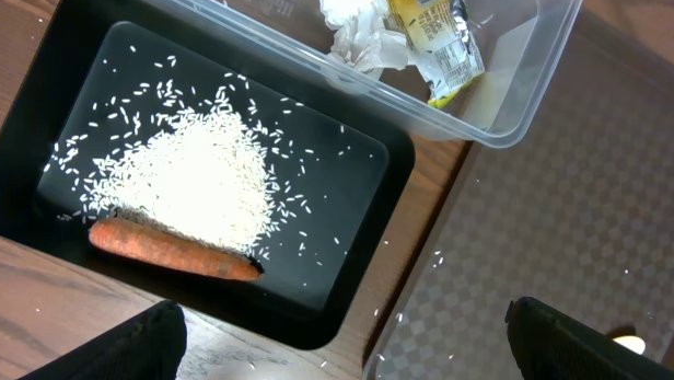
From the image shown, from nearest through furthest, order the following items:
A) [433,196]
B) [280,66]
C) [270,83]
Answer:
[280,66] < [270,83] < [433,196]

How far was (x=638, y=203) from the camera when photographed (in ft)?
1.112

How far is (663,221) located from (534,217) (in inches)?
5.53

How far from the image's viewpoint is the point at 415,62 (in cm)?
28.2

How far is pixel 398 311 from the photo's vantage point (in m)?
0.314

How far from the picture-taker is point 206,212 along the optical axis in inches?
11.54

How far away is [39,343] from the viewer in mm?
286

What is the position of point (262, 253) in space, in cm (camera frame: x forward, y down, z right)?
(30.0, 5.3, -6.3)

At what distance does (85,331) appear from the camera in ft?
0.948

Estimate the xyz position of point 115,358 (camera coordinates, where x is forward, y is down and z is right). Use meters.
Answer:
(0.067, 0.032, -0.042)

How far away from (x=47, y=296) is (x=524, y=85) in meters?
0.392

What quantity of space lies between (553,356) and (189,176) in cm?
27.8

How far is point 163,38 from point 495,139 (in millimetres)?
262

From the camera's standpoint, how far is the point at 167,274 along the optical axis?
0.288m

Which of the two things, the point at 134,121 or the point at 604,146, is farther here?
the point at 604,146

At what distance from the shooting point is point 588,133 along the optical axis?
330 mm

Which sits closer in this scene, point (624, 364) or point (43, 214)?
point (624, 364)

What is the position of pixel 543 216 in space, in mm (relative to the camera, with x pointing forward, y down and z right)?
(328, 25, 194)

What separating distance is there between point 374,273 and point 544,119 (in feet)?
0.694

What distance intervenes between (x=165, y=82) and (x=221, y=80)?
0.044 meters

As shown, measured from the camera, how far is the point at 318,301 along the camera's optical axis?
30.8cm

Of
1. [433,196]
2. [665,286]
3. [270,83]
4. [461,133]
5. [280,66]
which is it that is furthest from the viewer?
[665,286]

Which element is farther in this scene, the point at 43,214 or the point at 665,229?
the point at 665,229
